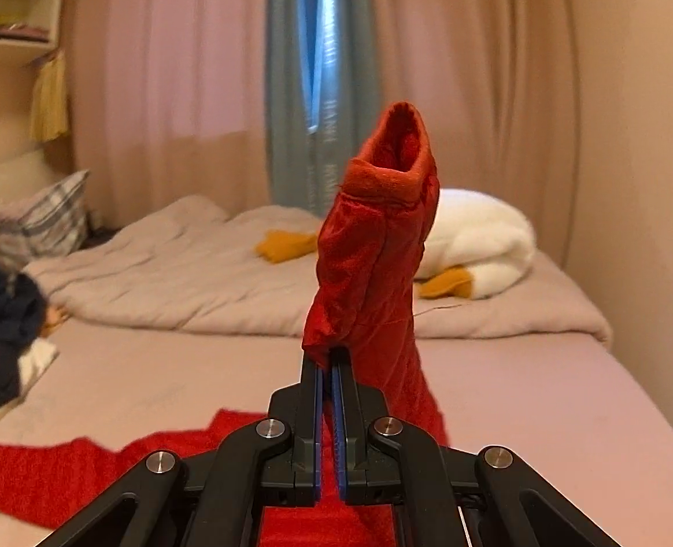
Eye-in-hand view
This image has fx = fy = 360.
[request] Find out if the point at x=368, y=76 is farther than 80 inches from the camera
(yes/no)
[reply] No
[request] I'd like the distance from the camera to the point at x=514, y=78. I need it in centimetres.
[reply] 114.8 centimetres
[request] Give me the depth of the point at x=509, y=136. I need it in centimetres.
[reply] 123.5 centimetres
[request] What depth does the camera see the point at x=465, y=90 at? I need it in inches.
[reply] 47.3 inches
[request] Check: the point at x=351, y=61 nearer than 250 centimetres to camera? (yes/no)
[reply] Yes
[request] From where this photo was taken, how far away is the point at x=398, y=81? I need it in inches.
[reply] 46.5 inches
